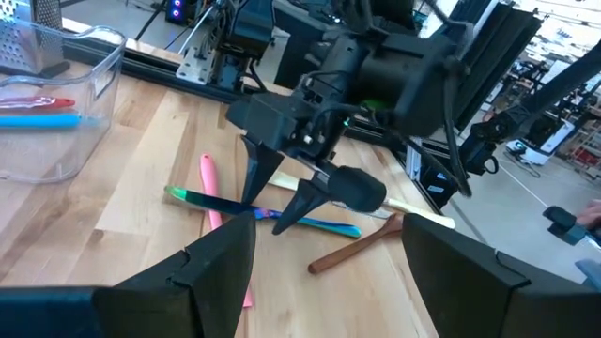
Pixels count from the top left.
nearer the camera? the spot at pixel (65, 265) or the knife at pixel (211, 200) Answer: the spot at pixel (65, 265)
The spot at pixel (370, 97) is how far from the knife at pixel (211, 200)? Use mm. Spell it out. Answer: one hundred eighty-eight millimetres
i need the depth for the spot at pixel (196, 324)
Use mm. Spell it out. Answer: sixty-two millimetres
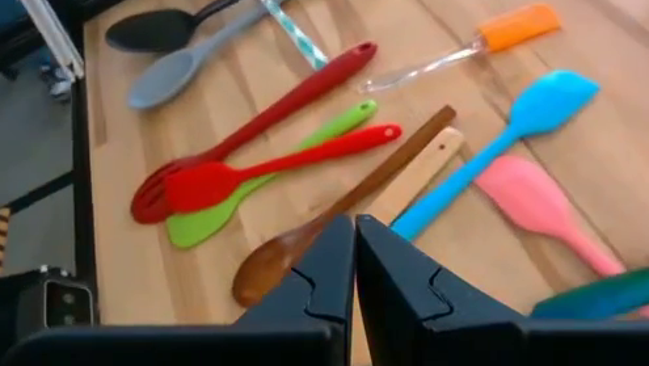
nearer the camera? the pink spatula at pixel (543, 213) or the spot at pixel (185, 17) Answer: the pink spatula at pixel (543, 213)
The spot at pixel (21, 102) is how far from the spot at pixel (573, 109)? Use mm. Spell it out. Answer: two thousand three hundred eighty-eight millimetres
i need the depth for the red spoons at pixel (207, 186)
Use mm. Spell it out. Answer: three hundred sixty-four millimetres
